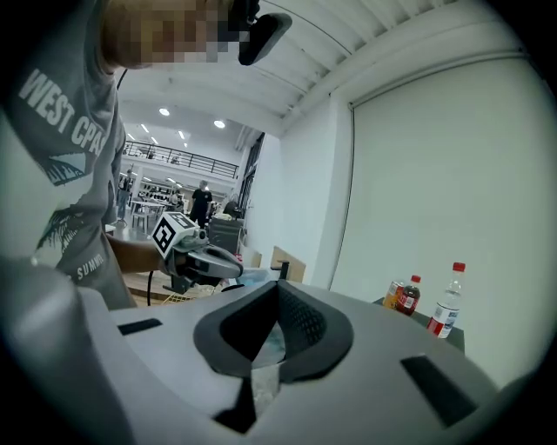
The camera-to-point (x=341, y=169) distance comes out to 39 in.
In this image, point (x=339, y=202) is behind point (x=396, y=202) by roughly 13 in.
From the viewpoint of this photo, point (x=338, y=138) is 38 in away.
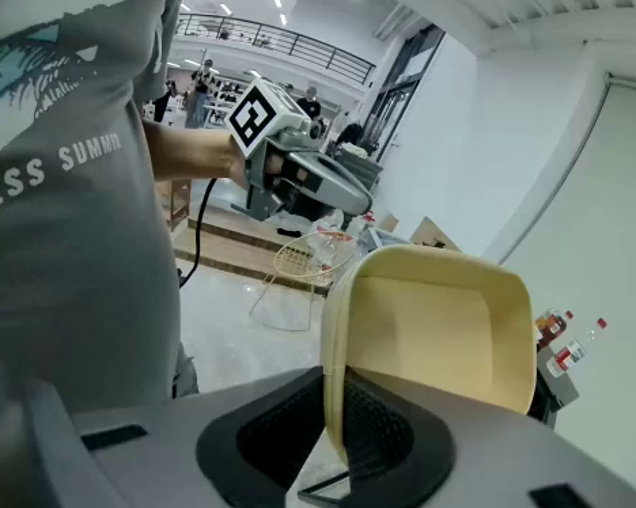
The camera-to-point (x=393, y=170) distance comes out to 97 in.
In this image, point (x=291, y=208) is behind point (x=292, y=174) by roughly 2 in.
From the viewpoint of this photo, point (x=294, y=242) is 80 in away.
